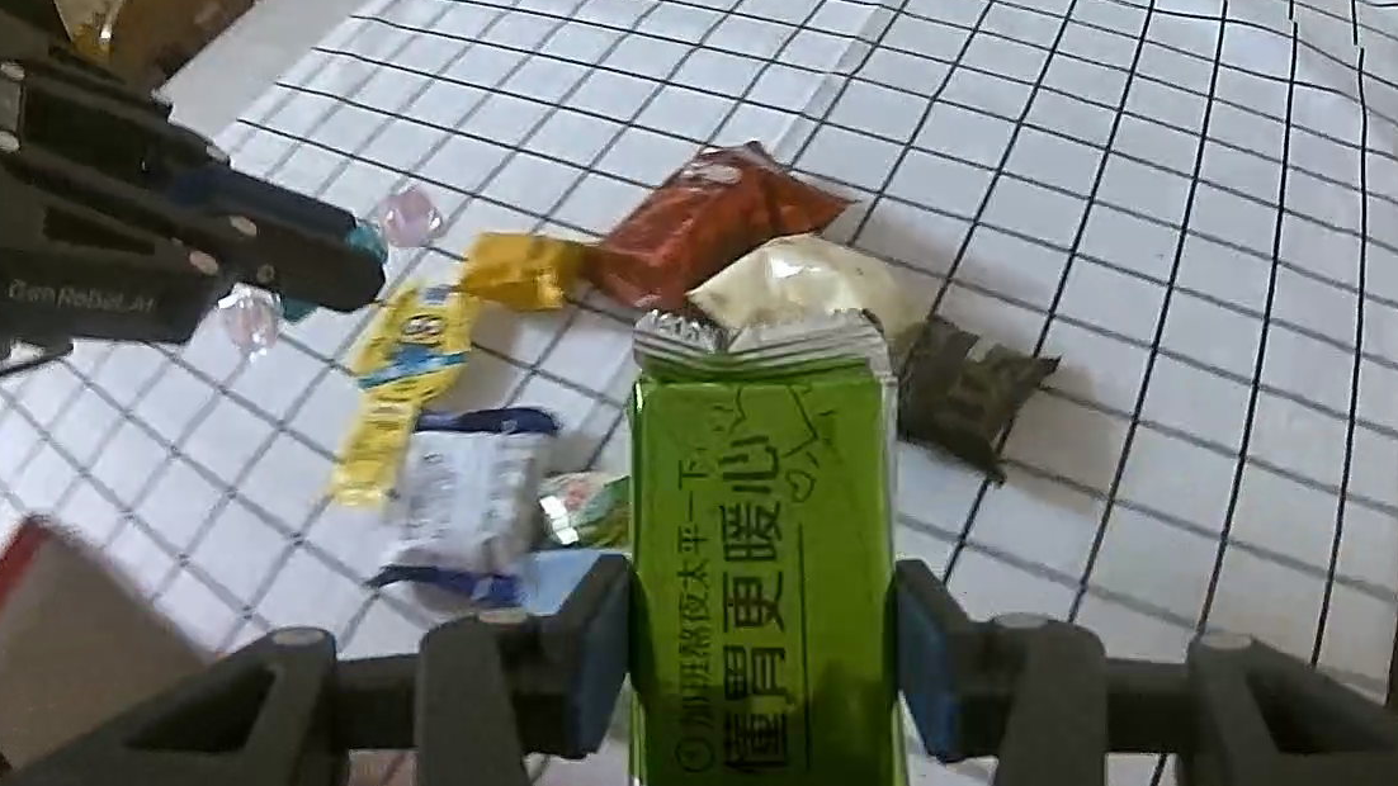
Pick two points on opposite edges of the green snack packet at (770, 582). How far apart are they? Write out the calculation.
Real size ≈ 3.7 cm
Opposite edges: (634, 586), (892, 580)
Size in the image = √((892 − 634)² + (586 − 580)²) = 258 px
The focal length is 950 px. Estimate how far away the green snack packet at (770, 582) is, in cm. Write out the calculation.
Depth = focal length × real size / size in the image = 950 × 3.7 / 258 = 13.6 cm
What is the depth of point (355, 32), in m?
0.571
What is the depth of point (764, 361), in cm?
14.2
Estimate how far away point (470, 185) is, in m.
0.465
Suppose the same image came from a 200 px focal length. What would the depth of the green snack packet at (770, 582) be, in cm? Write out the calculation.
Depth = focal length × real size / size in the image = 200 × 3.7 / 258 = 2.9 cm
